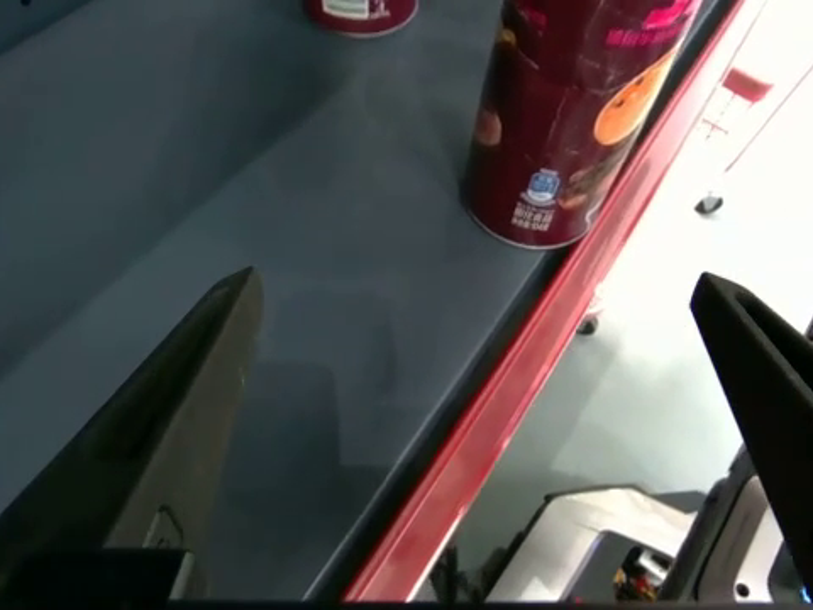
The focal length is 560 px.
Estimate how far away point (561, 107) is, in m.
0.190
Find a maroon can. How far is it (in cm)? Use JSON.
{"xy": [581, 61], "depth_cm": 17.5}
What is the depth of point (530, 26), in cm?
17.6
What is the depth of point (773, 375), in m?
0.099
